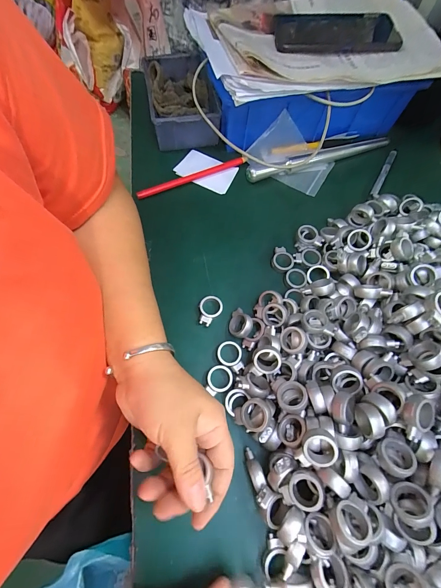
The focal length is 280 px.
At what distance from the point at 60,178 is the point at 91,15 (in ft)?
6.50

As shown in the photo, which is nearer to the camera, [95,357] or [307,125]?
[95,357]

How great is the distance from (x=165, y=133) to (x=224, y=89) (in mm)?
107

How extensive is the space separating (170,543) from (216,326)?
192 mm

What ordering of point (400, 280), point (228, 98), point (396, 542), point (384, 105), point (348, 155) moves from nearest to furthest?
point (396, 542)
point (400, 280)
point (228, 98)
point (384, 105)
point (348, 155)

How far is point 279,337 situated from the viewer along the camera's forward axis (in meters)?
0.28

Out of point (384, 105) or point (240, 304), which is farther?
point (384, 105)

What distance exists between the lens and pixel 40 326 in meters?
0.16

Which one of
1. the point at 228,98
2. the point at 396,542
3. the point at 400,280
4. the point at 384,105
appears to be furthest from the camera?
the point at 384,105

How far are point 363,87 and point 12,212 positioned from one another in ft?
1.33

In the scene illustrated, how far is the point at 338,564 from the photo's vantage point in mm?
217

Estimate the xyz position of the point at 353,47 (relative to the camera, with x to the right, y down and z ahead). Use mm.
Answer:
(170, -315, 350)

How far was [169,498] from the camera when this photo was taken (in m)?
0.20

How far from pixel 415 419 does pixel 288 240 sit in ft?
0.73

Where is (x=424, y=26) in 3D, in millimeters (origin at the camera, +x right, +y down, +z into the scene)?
(264, -346, 356)

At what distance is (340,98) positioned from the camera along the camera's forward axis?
1.124 ft

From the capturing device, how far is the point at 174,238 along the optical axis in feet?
1.19

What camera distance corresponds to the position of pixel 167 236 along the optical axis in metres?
0.36

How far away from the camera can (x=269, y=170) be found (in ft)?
1.27

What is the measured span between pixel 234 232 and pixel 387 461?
0.28m

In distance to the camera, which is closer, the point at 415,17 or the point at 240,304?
the point at 240,304

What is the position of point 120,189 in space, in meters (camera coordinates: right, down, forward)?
(-0.101, -0.107, 0.280)

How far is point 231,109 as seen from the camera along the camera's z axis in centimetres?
36.1
